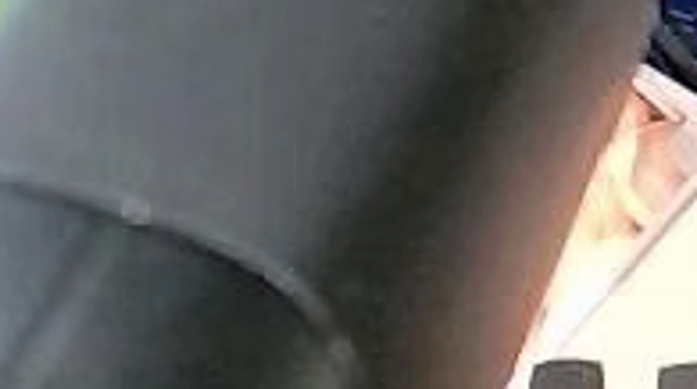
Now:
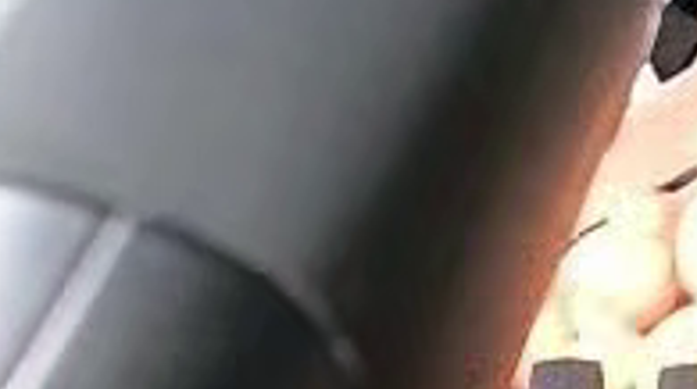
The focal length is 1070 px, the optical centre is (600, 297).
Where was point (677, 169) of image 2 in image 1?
hidden
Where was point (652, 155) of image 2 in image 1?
hidden
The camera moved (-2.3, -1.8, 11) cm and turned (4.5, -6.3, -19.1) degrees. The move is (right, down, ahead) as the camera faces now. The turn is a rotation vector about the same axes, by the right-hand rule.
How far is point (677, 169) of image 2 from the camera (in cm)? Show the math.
Same point in image 1: hidden, so can't triangulate
Depth by eye ≈ 66.5 cm
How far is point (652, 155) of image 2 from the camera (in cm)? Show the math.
Same point in image 1: hidden, so can't triangulate
Depth by eye ≈ 68.7 cm
